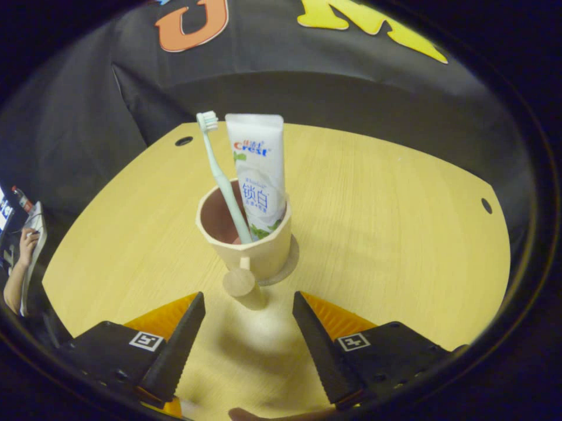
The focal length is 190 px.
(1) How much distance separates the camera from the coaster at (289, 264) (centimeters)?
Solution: 18.9 centimeters
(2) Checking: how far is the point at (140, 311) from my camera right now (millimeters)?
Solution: 142 millimeters
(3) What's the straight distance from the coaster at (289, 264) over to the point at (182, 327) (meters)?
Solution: 0.131 meters
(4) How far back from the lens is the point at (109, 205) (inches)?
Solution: 10.3 inches
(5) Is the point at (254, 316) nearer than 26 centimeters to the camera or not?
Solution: yes
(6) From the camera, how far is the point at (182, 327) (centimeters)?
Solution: 7.4 centimeters
